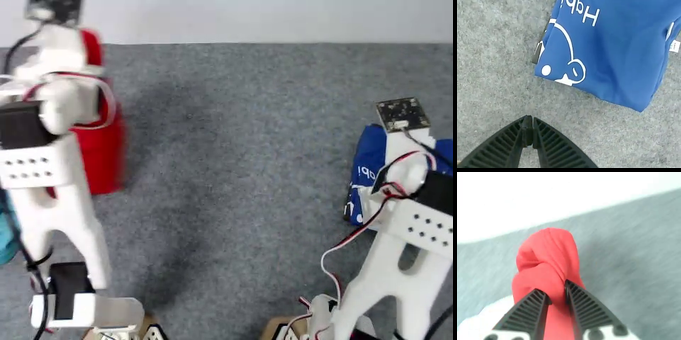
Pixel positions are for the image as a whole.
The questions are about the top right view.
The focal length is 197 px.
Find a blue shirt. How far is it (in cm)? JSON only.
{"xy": [611, 41], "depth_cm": 22.5}
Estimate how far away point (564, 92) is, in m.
0.27
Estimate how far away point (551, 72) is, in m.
0.22
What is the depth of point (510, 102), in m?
0.26
